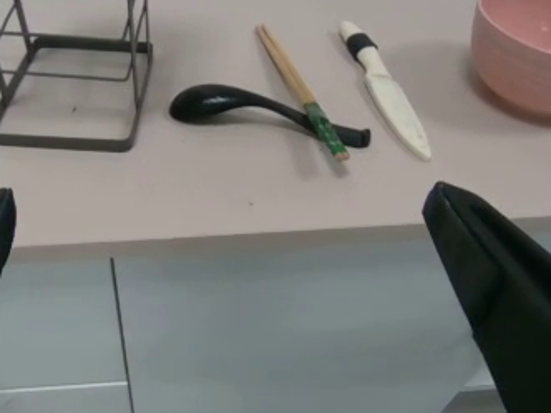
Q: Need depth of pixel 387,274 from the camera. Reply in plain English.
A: Maybe 0.448 m.
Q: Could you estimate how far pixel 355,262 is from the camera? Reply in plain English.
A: It's about 0.426 m away.
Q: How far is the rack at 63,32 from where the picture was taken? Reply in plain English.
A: Maybe 0.530 m.
